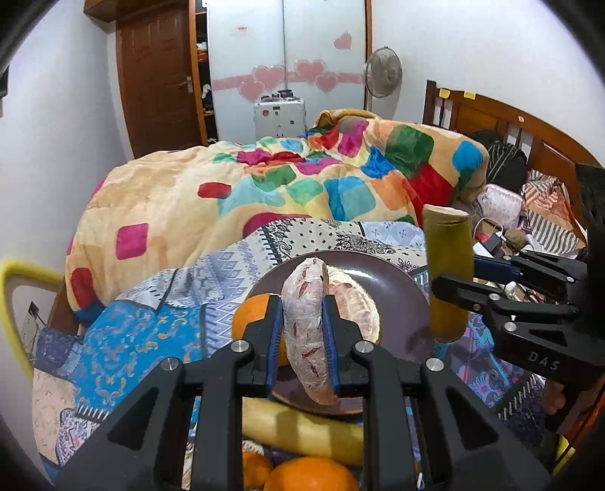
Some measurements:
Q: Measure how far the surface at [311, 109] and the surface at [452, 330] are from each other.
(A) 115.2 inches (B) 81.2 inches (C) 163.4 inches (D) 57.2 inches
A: B
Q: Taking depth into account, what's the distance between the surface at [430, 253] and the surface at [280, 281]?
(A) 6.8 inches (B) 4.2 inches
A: A
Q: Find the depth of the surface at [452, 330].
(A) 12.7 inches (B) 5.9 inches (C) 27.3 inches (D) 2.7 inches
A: B
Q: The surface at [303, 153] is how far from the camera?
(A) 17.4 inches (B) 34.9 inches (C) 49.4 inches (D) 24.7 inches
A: B
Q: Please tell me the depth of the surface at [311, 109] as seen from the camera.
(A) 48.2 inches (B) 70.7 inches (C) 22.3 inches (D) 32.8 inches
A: B
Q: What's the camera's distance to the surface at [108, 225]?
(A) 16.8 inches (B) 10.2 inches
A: A
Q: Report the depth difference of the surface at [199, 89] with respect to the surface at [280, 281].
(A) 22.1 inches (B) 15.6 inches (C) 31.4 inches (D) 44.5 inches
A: D
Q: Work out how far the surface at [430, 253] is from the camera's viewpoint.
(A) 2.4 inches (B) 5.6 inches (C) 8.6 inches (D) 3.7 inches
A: B
